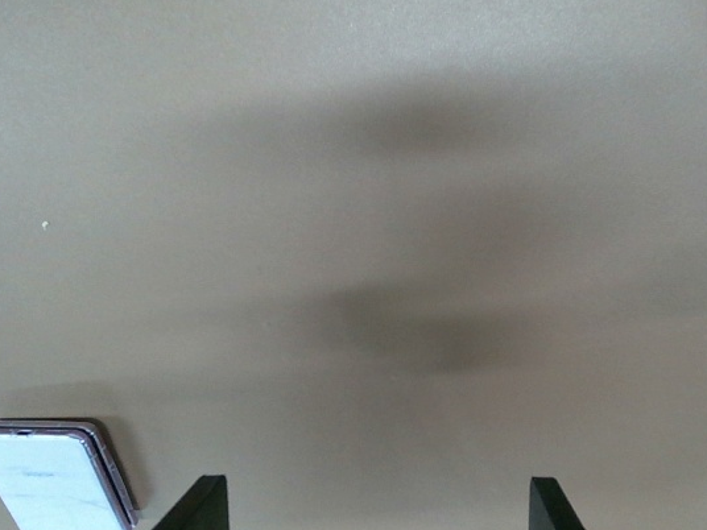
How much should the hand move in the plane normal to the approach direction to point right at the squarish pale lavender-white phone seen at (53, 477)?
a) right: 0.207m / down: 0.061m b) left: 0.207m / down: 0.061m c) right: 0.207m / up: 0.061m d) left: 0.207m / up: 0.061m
b)
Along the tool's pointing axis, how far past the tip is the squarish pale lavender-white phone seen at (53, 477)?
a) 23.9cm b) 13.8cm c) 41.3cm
b)
